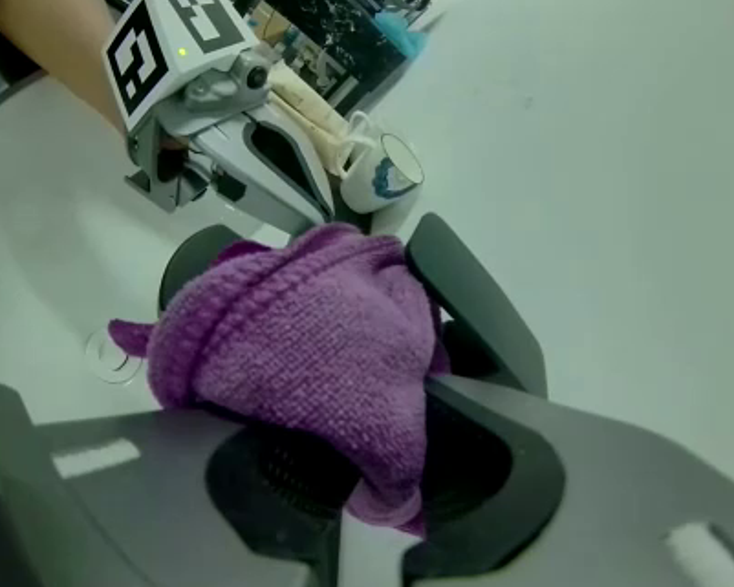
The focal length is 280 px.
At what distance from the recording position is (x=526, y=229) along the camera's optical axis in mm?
192

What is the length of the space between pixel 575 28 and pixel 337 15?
0.604 metres

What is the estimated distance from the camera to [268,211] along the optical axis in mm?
180

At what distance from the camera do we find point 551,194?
18.1 cm

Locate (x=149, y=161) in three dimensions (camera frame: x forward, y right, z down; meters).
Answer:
(0.151, -0.153, -0.081)

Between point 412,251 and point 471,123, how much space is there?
0.303 m

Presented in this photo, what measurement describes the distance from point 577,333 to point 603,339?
0.016m

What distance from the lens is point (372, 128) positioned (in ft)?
1.056

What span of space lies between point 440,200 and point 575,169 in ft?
0.482

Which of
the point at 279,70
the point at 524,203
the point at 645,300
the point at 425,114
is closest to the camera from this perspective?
the point at 645,300

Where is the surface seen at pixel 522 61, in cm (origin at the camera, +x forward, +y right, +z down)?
(25.6, 21.3, -31.0)

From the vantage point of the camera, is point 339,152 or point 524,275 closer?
point 524,275

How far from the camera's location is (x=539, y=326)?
0.162m

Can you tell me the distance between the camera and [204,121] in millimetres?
142

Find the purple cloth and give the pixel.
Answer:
(299,344)

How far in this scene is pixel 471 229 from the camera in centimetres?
23.7

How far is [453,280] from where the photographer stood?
9.6 centimetres

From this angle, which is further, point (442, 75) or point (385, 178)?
point (442, 75)
